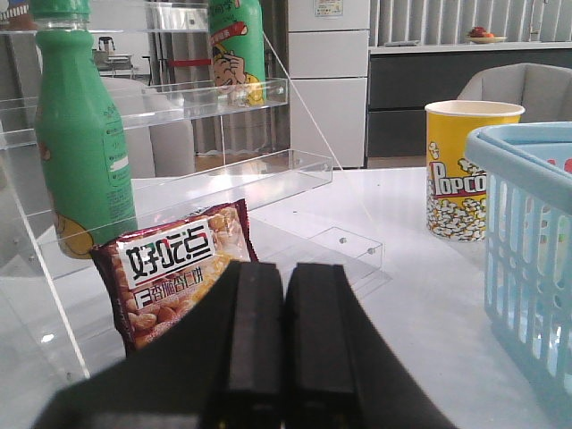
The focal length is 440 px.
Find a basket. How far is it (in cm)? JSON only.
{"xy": [525, 158], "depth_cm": 30.5}
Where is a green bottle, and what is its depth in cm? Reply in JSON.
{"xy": [80, 138], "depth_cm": 33.3}
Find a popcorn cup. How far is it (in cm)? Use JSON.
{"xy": [456, 180], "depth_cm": 57.3}
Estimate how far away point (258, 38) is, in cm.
51.3
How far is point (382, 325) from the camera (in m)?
0.434
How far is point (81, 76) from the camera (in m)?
0.332
